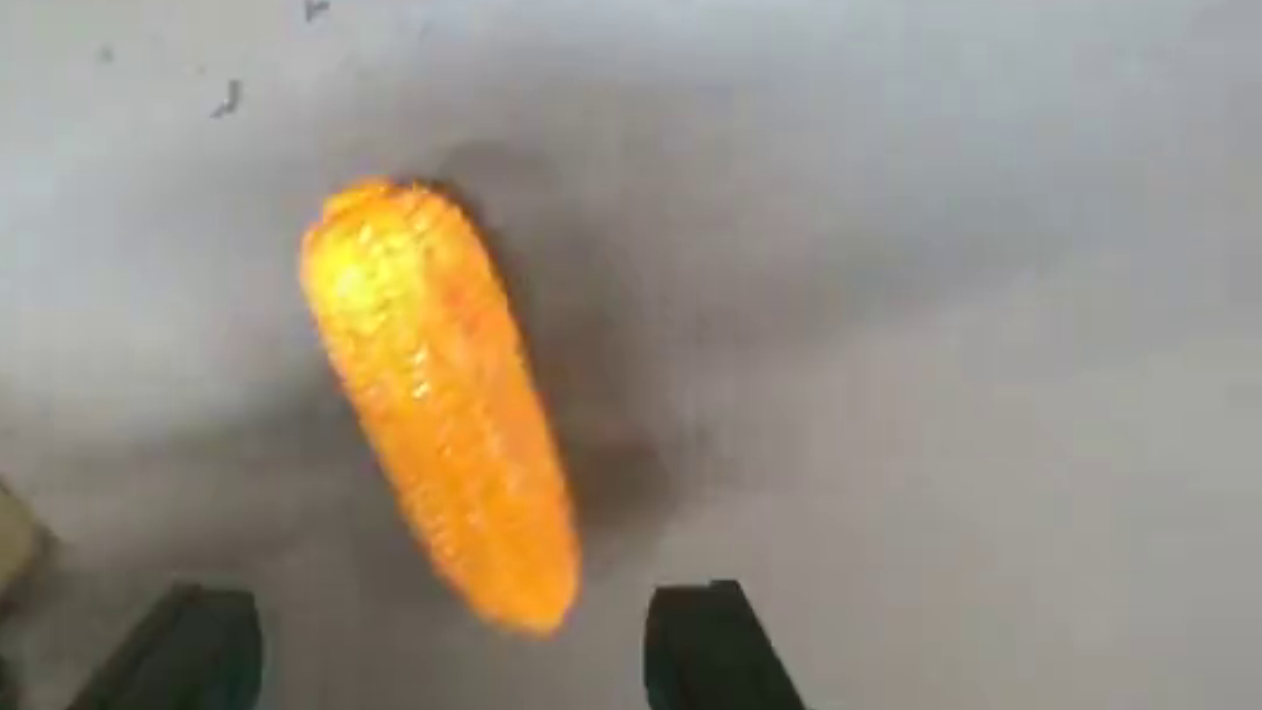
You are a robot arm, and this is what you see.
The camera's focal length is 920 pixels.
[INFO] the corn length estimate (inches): 5.0
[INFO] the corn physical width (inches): 1.7
